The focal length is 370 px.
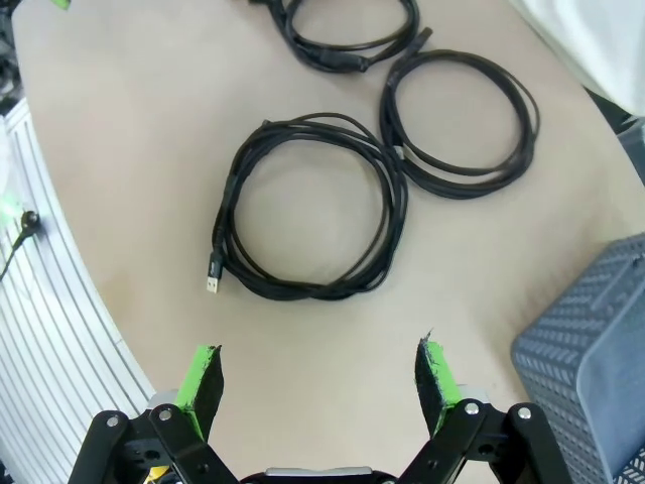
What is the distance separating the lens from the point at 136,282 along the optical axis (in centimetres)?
32.6

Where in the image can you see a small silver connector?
(212, 281)

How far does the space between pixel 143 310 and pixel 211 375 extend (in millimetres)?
242

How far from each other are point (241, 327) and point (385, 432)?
0.167 meters

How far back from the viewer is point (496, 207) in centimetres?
32.7

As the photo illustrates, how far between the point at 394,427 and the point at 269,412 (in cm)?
11.8

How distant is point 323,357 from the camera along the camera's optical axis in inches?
12.51

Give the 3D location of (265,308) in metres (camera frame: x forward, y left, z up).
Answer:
(0.322, 0.051, -0.052)

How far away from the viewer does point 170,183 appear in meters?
0.333

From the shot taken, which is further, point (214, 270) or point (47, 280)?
point (47, 280)

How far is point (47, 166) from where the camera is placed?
33.9 centimetres

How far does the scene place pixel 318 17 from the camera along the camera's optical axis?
348 millimetres

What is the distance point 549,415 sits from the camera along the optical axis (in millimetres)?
273

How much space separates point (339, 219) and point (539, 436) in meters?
0.267

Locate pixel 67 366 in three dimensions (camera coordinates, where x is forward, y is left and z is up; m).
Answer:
(0.460, 0.408, -0.185)

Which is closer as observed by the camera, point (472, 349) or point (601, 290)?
point (601, 290)

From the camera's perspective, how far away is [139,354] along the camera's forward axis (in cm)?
32.0

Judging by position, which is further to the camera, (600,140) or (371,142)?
(600,140)
